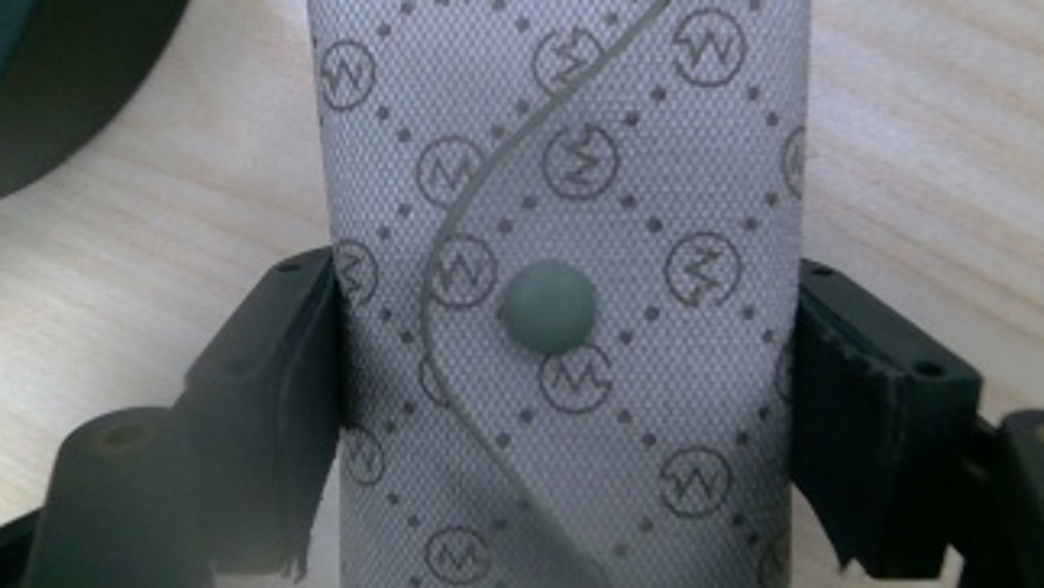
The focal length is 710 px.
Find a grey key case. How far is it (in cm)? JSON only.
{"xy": [560, 353], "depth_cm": 7.8}
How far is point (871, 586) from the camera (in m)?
0.122
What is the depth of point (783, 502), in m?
0.082
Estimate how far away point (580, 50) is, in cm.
7.6
